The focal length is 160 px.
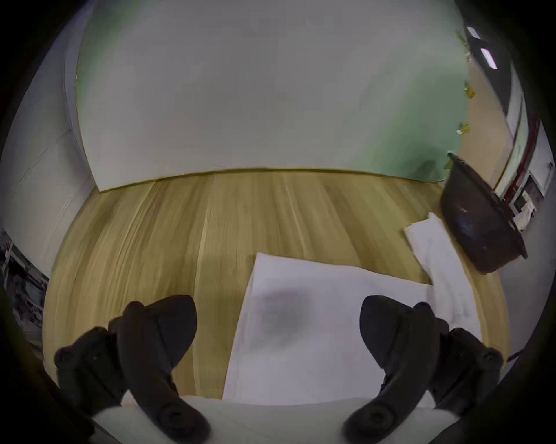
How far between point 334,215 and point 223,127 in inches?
9.47

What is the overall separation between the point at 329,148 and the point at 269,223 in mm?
207

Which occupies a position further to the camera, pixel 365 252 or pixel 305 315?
pixel 365 252

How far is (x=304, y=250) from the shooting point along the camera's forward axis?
8.01 inches

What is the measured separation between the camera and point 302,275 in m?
0.176

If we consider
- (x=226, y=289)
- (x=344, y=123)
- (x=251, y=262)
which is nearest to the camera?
(x=226, y=289)

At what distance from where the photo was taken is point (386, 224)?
0.249 meters

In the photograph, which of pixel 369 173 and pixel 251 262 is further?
pixel 369 173

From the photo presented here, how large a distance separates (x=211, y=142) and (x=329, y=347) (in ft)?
1.125

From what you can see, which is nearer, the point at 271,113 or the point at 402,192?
the point at 271,113

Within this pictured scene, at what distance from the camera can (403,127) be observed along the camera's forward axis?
27.9 centimetres

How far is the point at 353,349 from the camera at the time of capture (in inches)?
4.66

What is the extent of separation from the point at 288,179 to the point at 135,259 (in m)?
0.287

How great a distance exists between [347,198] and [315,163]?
3.98 inches

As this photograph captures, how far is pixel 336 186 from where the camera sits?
30.7 cm

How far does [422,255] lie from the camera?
0.664ft

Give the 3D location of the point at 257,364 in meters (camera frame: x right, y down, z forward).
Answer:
(-0.018, 0.124, 0.107)

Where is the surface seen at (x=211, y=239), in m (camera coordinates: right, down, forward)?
(-0.087, 0.022, 0.201)

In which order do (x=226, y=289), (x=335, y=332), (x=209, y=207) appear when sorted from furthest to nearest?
(x=209, y=207) → (x=226, y=289) → (x=335, y=332)

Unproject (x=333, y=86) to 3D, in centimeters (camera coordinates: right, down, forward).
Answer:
(9.9, -24.6, 22.0)

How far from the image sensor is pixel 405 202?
306mm

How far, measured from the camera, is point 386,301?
7.1cm

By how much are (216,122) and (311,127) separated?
173mm
